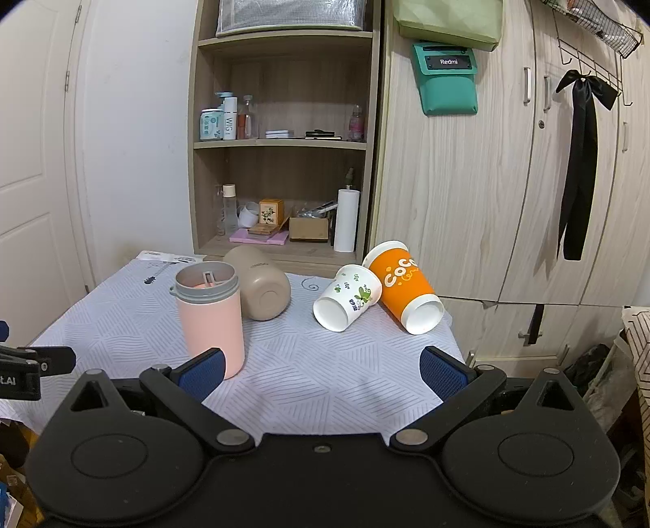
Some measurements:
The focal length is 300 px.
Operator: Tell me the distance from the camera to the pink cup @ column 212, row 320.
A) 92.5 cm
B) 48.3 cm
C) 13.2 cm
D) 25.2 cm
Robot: D
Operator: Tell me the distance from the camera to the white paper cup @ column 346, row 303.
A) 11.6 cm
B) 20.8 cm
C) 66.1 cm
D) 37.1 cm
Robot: D
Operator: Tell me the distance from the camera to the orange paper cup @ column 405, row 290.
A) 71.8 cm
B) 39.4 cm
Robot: B
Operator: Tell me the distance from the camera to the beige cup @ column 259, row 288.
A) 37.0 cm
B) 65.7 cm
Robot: A
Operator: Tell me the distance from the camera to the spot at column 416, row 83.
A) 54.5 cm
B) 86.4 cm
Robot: A
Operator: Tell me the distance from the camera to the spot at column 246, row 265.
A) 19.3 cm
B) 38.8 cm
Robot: B
